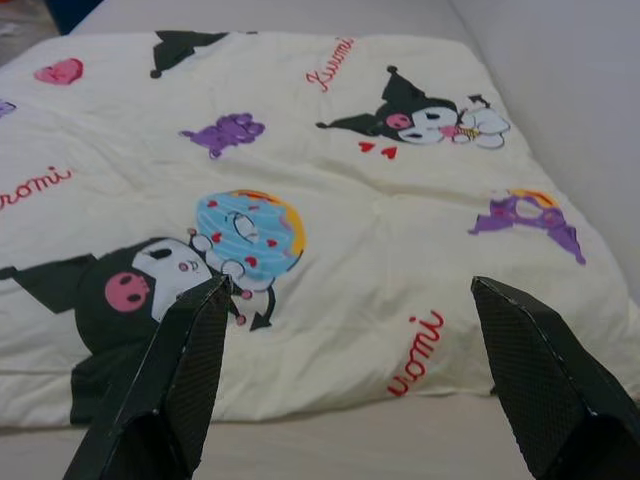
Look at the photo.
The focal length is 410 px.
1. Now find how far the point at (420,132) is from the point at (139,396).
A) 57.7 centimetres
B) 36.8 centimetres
A
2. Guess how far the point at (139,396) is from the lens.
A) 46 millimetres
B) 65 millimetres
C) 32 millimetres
B
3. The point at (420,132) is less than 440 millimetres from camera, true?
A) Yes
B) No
B
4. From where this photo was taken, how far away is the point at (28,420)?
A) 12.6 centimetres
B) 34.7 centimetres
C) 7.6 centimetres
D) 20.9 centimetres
B
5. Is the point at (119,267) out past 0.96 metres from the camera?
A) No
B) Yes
A
